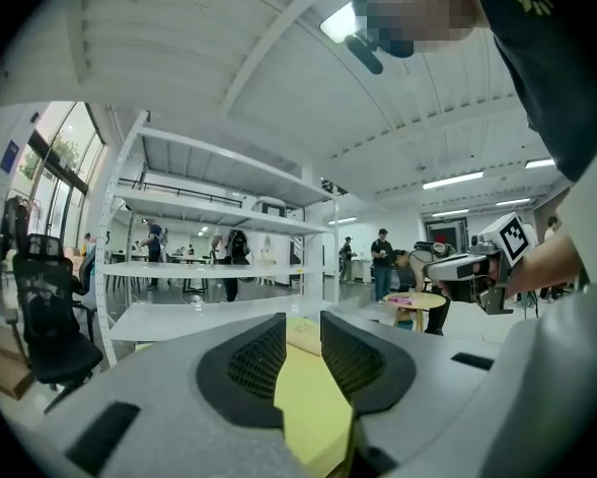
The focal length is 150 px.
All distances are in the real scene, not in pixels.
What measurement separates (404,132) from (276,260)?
13.385ft

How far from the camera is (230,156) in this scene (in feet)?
3.243

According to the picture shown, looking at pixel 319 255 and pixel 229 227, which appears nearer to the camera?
pixel 229 227

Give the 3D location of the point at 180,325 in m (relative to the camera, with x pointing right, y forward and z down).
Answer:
(-0.776, 0.794, 0.570)

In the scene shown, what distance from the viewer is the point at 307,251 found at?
7.013 feet

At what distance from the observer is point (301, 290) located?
6.957 ft

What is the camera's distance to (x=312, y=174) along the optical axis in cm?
227.3

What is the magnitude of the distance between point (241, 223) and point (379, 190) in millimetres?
3656

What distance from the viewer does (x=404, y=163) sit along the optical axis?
95.62 inches

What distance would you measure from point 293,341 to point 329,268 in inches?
45.14

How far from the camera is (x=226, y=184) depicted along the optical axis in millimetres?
1478

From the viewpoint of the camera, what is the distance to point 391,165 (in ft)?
8.463

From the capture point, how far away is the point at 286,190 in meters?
1.631

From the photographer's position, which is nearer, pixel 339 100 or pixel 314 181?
pixel 339 100

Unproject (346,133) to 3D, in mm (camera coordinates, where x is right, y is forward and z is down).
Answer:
(697, 1942, -1557)

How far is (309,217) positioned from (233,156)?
140.1 centimetres

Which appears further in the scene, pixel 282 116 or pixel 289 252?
pixel 289 252
